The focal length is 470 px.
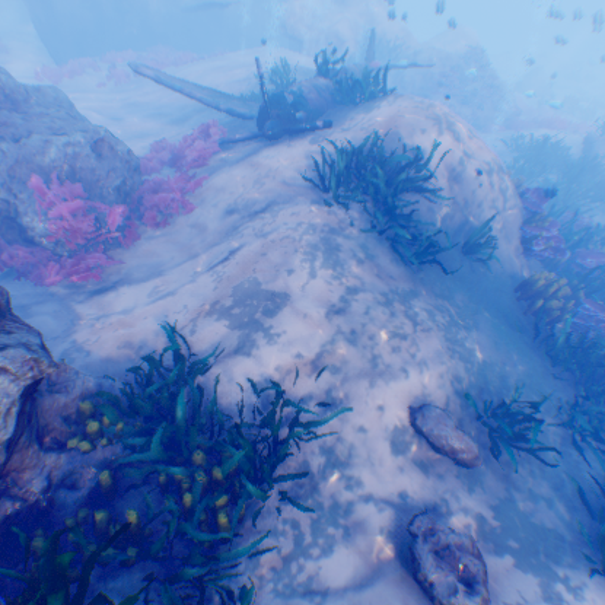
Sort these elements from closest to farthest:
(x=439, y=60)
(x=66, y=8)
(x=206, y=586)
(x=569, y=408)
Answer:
(x=206, y=586), (x=569, y=408), (x=66, y=8), (x=439, y=60)

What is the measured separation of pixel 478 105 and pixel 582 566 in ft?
82.5

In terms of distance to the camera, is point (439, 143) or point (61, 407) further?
point (439, 143)

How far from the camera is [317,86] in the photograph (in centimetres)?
1361

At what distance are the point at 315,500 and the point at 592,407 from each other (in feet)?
18.8

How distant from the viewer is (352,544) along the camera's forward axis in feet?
19.7

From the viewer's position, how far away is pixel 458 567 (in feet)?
19.1

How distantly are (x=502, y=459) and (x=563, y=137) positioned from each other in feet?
63.8

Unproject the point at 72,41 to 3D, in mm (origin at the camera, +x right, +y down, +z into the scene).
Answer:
(-12650, -14220, 25421)

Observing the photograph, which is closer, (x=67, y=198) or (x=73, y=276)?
(x=73, y=276)

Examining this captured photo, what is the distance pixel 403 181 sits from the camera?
379 inches

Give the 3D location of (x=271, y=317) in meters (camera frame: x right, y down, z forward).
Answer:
(-0.53, 0.26, 7.76)

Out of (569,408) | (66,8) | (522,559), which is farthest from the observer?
(66,8)

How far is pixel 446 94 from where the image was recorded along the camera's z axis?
2515cm

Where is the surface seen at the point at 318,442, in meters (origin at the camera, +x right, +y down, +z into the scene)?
(0.22, 2.06, 6.79)

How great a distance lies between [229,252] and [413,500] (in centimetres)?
551

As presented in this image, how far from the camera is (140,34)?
2780 cm

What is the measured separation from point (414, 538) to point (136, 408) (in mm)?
4013

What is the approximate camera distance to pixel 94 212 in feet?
33.9

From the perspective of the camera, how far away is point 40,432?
5.81m

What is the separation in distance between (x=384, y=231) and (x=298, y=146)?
383 centimetres

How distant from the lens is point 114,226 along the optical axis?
10.0 m

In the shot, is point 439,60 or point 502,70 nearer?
point 439,60
